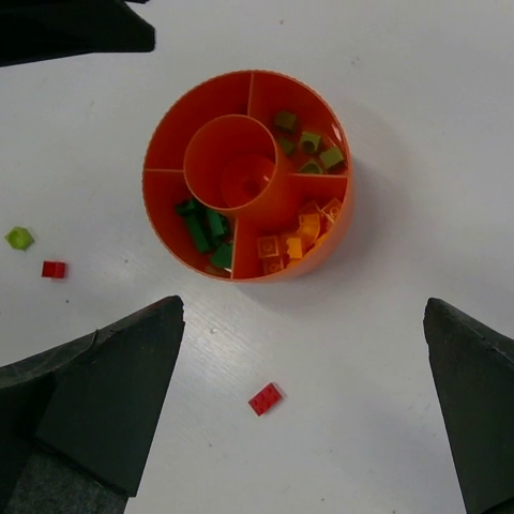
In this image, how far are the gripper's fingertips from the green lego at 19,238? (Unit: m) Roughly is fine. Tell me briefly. Roughly 0.39 metres.
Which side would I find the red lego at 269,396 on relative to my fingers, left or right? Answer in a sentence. It's left for the red lego at 269,396.
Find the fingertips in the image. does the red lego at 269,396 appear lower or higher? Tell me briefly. In the image, the red lego at 269,396 appears lower than the fingertips.
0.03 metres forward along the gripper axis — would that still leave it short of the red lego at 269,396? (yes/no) yes
